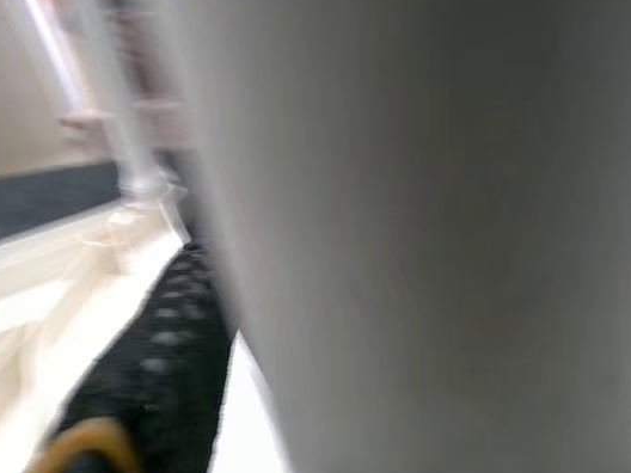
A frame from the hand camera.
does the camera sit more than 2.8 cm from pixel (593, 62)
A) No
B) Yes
B)
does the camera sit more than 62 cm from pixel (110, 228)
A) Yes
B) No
B)
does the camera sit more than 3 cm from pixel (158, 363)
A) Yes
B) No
A)
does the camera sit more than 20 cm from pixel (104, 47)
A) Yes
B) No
A)
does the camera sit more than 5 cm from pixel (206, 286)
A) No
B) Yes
B)
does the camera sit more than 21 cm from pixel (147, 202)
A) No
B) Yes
B)
